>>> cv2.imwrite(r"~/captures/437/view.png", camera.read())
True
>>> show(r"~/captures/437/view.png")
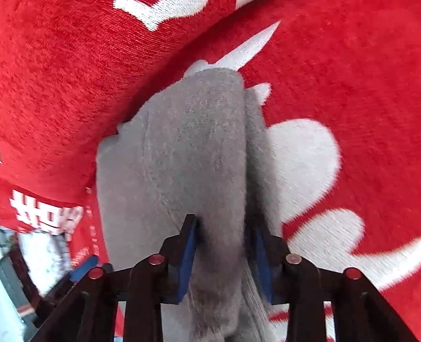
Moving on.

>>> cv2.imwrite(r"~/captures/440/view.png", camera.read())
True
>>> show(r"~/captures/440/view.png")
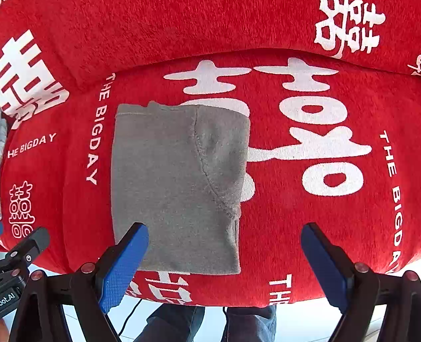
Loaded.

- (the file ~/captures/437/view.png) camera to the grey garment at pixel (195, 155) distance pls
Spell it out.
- fourteen centimetres
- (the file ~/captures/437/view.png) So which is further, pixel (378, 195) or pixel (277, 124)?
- pixel (277, 124)
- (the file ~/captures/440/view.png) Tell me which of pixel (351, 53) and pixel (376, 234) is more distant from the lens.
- pixel (351, 53)
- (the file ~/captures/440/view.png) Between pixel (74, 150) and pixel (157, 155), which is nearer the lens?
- pixel (157, 155)
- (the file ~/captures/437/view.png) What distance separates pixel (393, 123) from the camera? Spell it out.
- eight centimetres
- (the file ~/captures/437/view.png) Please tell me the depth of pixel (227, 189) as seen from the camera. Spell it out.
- twelve centimetres
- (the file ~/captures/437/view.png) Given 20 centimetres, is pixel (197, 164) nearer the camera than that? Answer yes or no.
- yes
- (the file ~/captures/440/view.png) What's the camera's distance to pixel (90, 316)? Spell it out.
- five centimetres
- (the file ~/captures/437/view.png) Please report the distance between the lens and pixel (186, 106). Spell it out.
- fifteen centimetres
